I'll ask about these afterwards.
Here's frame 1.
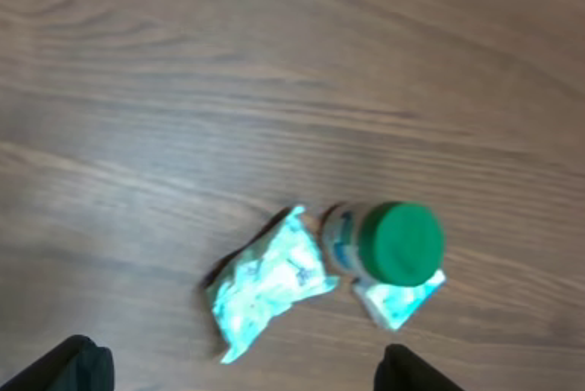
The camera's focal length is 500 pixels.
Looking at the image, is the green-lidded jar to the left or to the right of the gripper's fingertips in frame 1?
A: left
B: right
B
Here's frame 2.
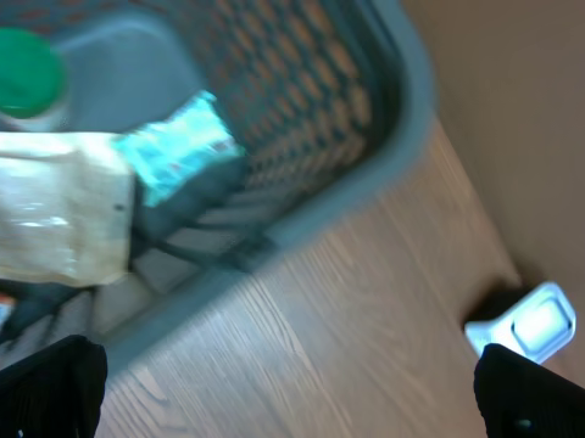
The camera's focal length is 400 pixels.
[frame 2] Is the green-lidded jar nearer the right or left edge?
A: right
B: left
B
